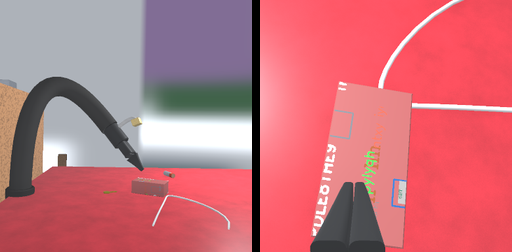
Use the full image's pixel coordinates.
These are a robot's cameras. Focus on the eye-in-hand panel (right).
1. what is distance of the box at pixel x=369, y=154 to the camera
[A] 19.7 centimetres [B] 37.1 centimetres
A
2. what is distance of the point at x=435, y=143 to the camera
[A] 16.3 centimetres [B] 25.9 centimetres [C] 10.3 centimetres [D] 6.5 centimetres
B
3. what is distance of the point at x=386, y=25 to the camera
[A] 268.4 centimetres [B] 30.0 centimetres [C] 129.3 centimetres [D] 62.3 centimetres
B
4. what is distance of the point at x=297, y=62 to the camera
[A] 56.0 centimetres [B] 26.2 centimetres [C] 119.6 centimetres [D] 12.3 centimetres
B
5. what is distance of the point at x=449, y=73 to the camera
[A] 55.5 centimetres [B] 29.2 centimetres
B
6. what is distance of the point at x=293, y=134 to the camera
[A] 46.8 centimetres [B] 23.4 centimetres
B
